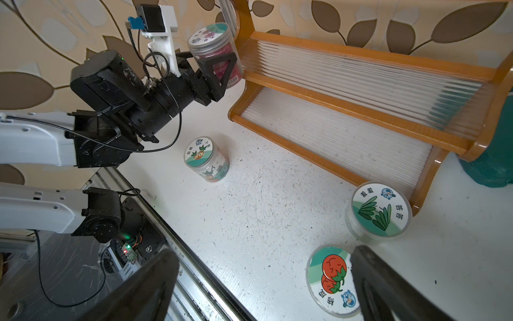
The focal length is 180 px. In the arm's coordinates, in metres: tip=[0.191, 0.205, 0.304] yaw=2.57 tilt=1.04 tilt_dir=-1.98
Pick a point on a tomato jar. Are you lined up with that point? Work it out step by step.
Tomato jar: pixel (330, 275)
Going straight down, the gripper lands at: (303, 272)
Offset right in the picture ≈ 0.045 m
Offset up in the picture ≈ -0.005 m
Picture right, in the arm's axes = (cos(yaw), sin(yaw)) = (cos(2.57), sin(2.57)) = (-0.841, 0.541)
Picture up, in the arm's axes = (-sin(yaw), cos(yaw)) = (-0.541, -0.841)
Move = offset right × picture right + offset up × picture up = 0.045 × (-0.841, 0.541) + (-0.005) × (-0.541, -0.841) = (-0.035, 0.029) m
Goal = tip + move = (0.191, 0.205) + (-0.035, 0.029) = (0.156, 0.234) m
Length of the move = √((-0.035)² + 0.029²) = 0.045 m
Lined up (within 0.02 m)? 0.045 ≥ 0.02, so no
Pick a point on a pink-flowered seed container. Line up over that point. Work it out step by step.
Pink-flowered seed container: pixel (208, 34)
Going straight down, the gripper lands at: (303, 272)
Offset right in the picture ≈ -0.116 m
Offset up in the picture ≈ 0.352 m
Picture right, in the arm's axes = (cos(yaw), sin(yaw)) = (cos(2.57), sin(2.57)) = (-0.841, 0.541)
Picture up, in the arm's axes = (-sin(yaw), cos(yaw)) = (-0.541, -0.841)
Move = offset right × picture right + offset up × picture up = -0.116 × (-0.841, 0.541) + 0.352 × (-0.541, -0.841) = (-0.093, -0.359) m
Goal = tip + move = (0.191, 0.205) + (-0.093, -0.359) = (0.098, -0.154) m
Length of the move = √((-0.093)² + (-0.359)²) = 0.371 m
Lined up before the move (within 0.02 m)? 0.371 ≥ 0.02, so no
